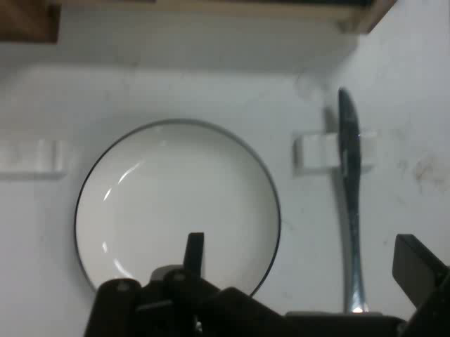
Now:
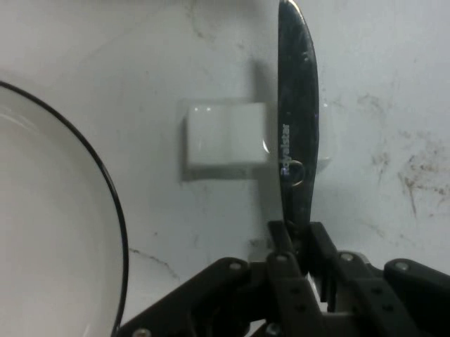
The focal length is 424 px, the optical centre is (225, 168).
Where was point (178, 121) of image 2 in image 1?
[292, 144]
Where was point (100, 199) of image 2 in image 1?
[252, 186]
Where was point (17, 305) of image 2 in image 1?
[210, 242]
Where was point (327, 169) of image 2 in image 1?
[373, 169]
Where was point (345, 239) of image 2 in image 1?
[384, 207]
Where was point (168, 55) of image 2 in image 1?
[283, 107]
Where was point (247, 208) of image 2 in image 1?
[330, 190]
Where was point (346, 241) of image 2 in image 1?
[384, 208]
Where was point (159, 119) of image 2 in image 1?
[280, 142]
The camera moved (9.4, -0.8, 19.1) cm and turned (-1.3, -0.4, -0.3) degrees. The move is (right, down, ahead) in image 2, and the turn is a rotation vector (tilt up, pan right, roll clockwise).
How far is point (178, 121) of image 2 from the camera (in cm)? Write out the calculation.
Same point in image 1: (292, 144)
Lens distortion: small
With the camera's turn undone = (292, 144) rotated by (1.3, 0.4, 0.3) degrees = (295, 135)
Disparity in x = 295 - 178 = 117 px
Pixels from centre = 295 - 225 = 70 px
Depth = (focal length · move right - pixels from centre · move ahead) / disparity = (424 · 9.4 - 70 · 19.1) / 117 = (3985.6 - 1337) / 117 = 2648.6 / 117 = 22.6 cm
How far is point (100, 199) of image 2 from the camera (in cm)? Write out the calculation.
Same point in image 1: (252, 186)
Lens distortion: small
With the camera's turn undone = (252, 186) rotated by (1.3, 0.4, 0.3) degrees = (255, 177)
Disparity in x = 255 - 100 = 155 px
Pixels from centre = 255 - 225 = 30 px
Depth = (focal length · move right - pixels from centre · move ahead) / disparity = (424 · 9.4 - 30 · 19.1) / 155 = (3985.6 - 573) / 155 = 3412.6 / 155 = 22.0 cm
